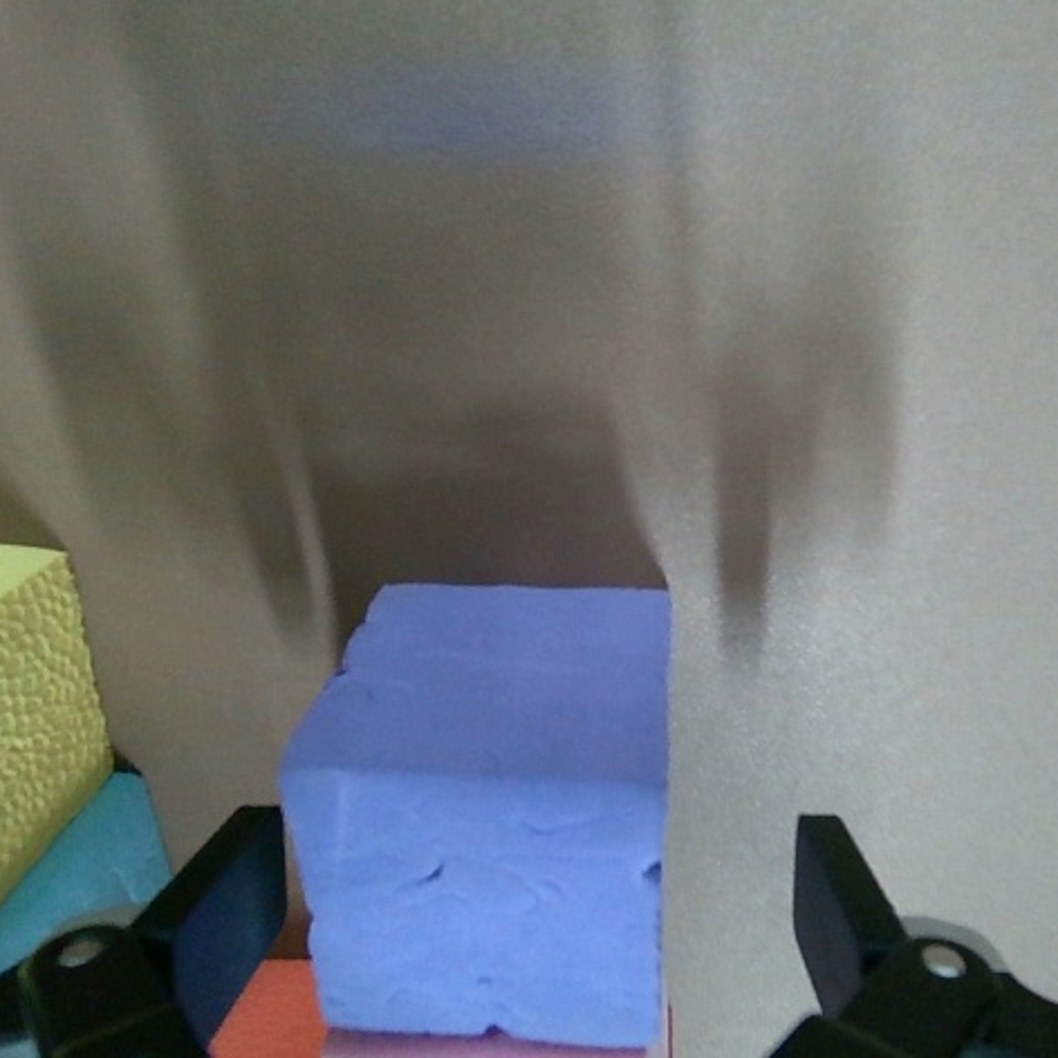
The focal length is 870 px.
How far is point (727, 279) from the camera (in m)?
0.150
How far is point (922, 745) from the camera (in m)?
0.188
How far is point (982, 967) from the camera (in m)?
0.103
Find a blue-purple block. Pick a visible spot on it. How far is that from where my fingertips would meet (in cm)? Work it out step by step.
Where the fingertips would meet: at (542, 858), depth ~ 16.4 cm
Blue-purple block: at (489, 814), depth ~ 12.8 cm
Forward = object depth - fingertip depth = 12.8 - 16.4 = -3.6 cm
Right of the fingertips ~ -0.5 cm
Down from the fingertips ~ -2.0 cm
Total distance = sqrt(forward**2 + right**2 + down**2) = sqrt((-3.6)**2 + (-0.5)**2 + (-2.0)**2) = 4.1 cm
